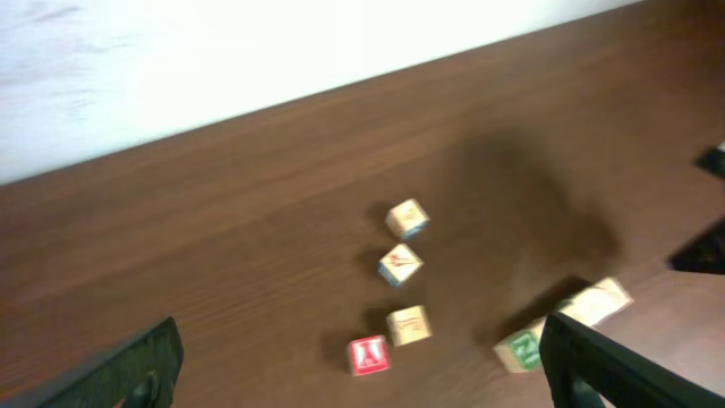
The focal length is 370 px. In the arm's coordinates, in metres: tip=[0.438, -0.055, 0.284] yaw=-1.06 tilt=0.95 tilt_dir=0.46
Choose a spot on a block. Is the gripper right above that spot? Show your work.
Block: at (366, 349)
Going straight down, the gripper lands at: (337, 383)
Error right in the image ~ 0.025 m
Error up in the image ~ 0.028 m
Image right, in the arm's axes = (cos(yaw), sin(yaw)) = (cos(-1.06), sin(-1.06)) = (0.489, -0.872)
Image up, in the arm's axes = (-sin(yaw), cos(yaw)) = (0.872, 0.489)
Move = error right * image right + error up * image up = 0.025 * (0.489, -0.872) + 0.028 * (0.872, 0.489) = (0.037, -0.008) m
New position = tip + move = (0.438, -0.055) + (0.037, -0.008) = (0.475, -0.063) m
Length of the move = sqrt(0.037**2 + (-0.008)**2) = 0.038 m
Lined up (within 0.02 m)? 0.038 >= 0.02, so no
